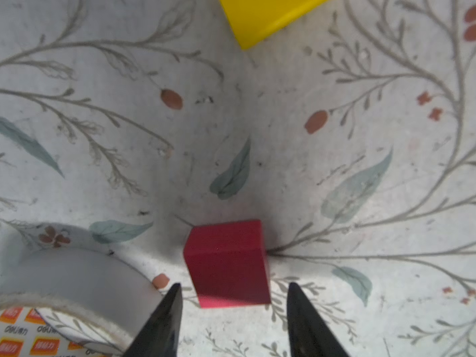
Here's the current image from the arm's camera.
the pink cube at (226,262) lateral offset from jaws - 0.2cm to the left
the tape roll at (51,297) sideways correction - 7.2cm to the left
